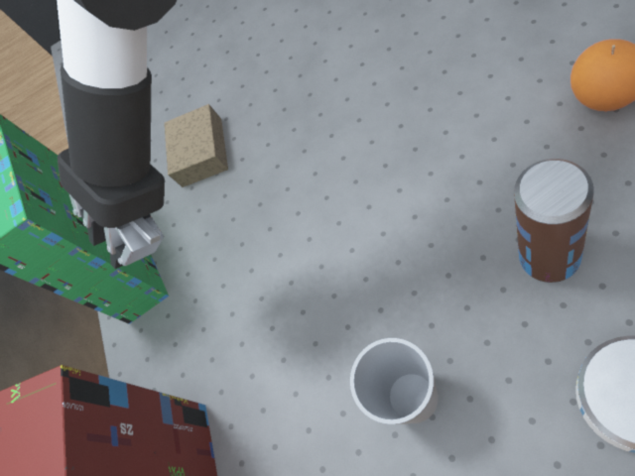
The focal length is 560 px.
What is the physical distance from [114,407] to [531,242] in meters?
0.350

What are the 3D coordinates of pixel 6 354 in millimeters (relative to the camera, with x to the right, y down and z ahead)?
(-427, 160, 762)

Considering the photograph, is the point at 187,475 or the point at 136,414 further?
the point at 187,475

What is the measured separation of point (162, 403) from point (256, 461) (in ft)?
0.356

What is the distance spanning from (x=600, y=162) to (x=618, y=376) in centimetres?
21.2

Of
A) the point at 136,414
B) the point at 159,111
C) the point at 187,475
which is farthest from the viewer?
the point at 159,111

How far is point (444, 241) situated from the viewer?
1.811ft

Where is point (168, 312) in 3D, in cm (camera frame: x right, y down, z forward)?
(-17.0, 8.5, 63.1)

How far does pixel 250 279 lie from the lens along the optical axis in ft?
2.008

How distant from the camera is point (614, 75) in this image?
50.0cm

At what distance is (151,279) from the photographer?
62.3 centimetres

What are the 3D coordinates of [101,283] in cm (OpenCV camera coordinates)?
(-22.0, 4.6, 56.6)

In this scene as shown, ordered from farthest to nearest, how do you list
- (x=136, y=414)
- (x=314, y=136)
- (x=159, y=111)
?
1. (x=159, y=111)
2. (x=314, y=136)
3. (x=136, y=414)

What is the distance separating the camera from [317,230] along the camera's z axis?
1.994 ft

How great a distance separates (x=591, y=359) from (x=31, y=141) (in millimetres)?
559

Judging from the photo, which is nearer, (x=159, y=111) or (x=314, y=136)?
(x=314, y=136)

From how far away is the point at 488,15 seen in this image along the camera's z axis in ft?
2.118

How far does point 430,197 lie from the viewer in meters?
0.577

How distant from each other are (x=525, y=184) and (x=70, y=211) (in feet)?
1.375

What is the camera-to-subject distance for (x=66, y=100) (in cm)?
34.2

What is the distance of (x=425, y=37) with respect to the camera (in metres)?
0.665

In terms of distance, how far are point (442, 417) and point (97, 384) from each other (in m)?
0.288

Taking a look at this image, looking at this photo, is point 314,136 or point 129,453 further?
point 314,136
